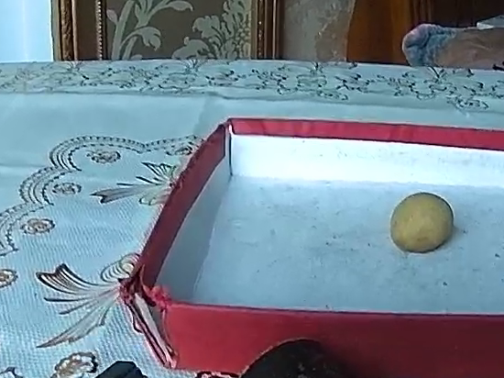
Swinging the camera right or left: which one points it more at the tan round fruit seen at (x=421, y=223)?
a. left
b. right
b.
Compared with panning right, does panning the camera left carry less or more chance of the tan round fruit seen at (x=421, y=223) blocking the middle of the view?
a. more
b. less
b.
